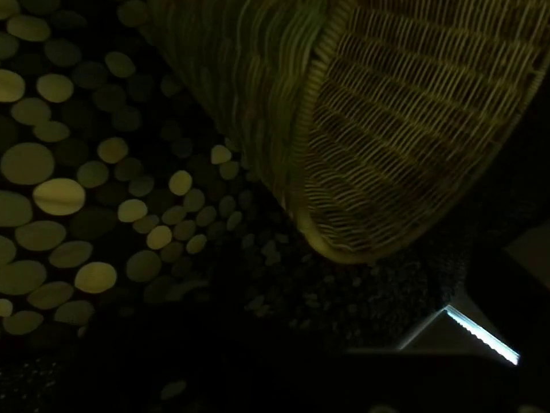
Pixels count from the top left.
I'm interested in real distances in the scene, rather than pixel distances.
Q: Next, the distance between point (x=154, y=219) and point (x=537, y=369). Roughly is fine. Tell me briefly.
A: Roughly 46 cm in a straight line.
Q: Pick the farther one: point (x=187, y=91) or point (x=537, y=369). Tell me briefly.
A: It's point (x=187, y=91).
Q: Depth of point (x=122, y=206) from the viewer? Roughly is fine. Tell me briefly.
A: The camera is 47 cm from point (x=122, y=206).
